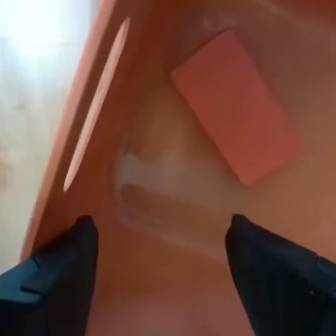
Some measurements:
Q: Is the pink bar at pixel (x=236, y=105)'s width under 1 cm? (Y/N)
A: N
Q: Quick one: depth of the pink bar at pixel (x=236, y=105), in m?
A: 0.138 m
